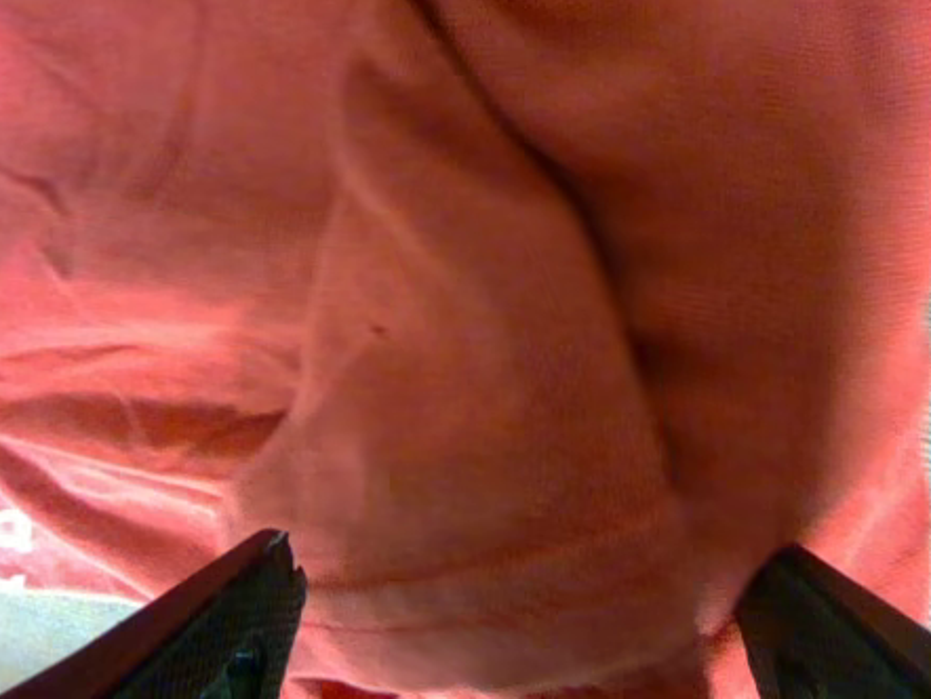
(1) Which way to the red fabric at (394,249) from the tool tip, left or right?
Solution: That's left.
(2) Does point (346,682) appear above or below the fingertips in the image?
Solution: In the image, point (346,682) is below the fingertips.
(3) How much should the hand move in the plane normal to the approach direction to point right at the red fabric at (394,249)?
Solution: You'd move 2.0 cm left and 3.6 cm up.
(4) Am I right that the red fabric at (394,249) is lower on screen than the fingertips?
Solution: No.
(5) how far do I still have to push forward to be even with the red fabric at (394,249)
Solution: The red fabric at (394,249) is 3.2 cm ahead.
